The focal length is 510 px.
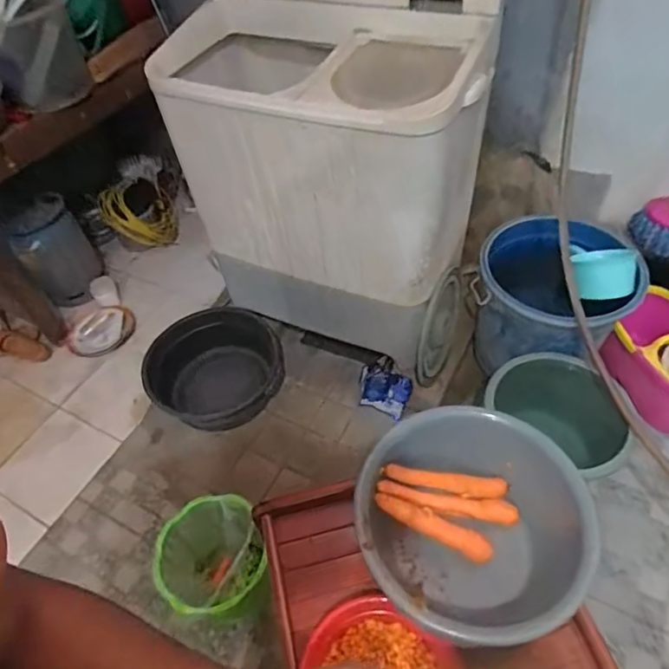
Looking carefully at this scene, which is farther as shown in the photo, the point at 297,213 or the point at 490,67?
the point at 297,213

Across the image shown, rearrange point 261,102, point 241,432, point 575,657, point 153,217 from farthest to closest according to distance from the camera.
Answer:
point 153,217 > point 241,432 > point 261,102 > point 575,657

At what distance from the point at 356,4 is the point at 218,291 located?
3.913ft

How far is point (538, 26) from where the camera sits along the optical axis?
5.103 ft

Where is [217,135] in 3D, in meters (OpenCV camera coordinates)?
(-0.256, -0.434, 1.120)

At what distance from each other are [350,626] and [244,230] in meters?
0.94

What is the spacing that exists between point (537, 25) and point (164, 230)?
4.749ft

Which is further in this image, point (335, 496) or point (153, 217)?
point (153, 217)

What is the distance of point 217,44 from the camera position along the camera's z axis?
4.105 ft

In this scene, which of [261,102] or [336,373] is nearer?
[261,102]

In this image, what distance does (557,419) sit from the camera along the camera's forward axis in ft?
4.52

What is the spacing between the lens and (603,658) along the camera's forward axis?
686mm

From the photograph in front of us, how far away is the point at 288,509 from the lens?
82.2 centimetres

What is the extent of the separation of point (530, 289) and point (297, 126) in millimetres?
1003

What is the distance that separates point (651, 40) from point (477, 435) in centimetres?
154.2

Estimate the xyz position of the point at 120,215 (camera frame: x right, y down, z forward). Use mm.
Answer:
(-802, -447, 1927)

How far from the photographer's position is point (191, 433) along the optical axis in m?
1.58

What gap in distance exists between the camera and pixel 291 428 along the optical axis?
5.183 ft

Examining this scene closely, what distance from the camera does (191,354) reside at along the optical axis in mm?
1679

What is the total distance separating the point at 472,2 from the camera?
1096mm

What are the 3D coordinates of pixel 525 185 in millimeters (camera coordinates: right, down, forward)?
(673, -524, 1809)

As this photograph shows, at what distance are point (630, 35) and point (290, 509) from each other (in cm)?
173.3

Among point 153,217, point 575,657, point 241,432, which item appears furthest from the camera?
point 153,217
